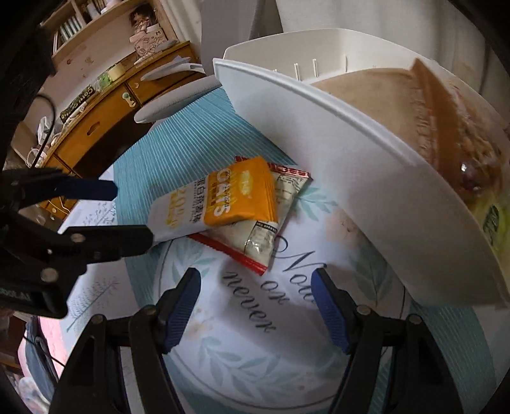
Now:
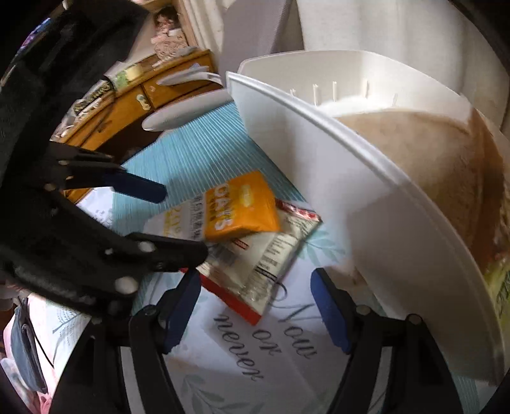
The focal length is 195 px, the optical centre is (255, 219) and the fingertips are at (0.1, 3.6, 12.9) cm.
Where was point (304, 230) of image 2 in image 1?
[296, 186]
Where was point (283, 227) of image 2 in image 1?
[277, 186]
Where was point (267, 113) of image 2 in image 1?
[256, 92]
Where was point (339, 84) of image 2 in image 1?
[319, 60]
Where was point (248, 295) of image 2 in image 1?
[252, 248]
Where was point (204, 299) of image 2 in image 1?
[213, 260]
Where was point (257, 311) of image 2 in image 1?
[262, 263]
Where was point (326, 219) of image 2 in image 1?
[315, 175]
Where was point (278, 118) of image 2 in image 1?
[267, 96]
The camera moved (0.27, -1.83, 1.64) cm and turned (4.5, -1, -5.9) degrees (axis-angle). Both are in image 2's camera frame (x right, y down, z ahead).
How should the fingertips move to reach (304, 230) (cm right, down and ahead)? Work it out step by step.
In image 1: (296, 186)
Lens distortion: small
Without the rotation = (296, 186) rotated by (-4.5, 1, 5.9) degrees = (302, 206)
Parallax in y = 206 - 230 = -24 px
Pixels from centre = 206 - 219 = -13 px
Depth = (focal length × move down - pixels from centre × move ahead) / parallax = (195 × (-1.83) - (-13) × 1.64) / (-24) = (-356.85 - (-21.32)) / (-24) = -335.53 / (-24) = 14.0 cm
Right of the camera = (x - centre x) × depth / focal length = (304 - 255) × 14.0 / 195 = 3.5 cm
Down from the camera = (y - centre y) × depth / focal length = (230 - 219) × 14.0 / 195 = 0.8 cm
From the fingertips = (right, down, depth) - fingertips = (3.5, 0.8, 14.0) - (0.1, 3.6, 12.9) = (3.4, -2.8, 1.1) cm
Between the fingers? no
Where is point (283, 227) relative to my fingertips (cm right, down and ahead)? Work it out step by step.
In image 1: (277, 186)
Lens distortion: small
Without the rotation = (277, 186) rotated by (-4.5, 1, 5.9) degrees = (283, 204)
Parallax in y = 204 - 227 = -23 px
Pixels from centre = 204 - 219 = -15 px
Depth = (focal length × move down - pixels from centre × move ahead) / parallax = (195 × (-1.83) - (-15) × 1.64) / (-23) = (-356.85 - (-24.6)) / (-23) = -332.25 / (-23) = 14.4 cm
Right of the camera = (x - centre x) × depth / focal length = (283 - 255) × 14.4 / 195 = 2.1 cm
Down from the camera = (y - centre y) × depth / focal length = (227 - 219) × 14.4 / 195 = 0.6 cm
From the fingertips = (right, down, depth) - fingertips = (2.1, 0.6, 14.4) - (0.1, 3.6, 12.9) = (2.0, -3.0, 1.5) cm
Between the fingers? no
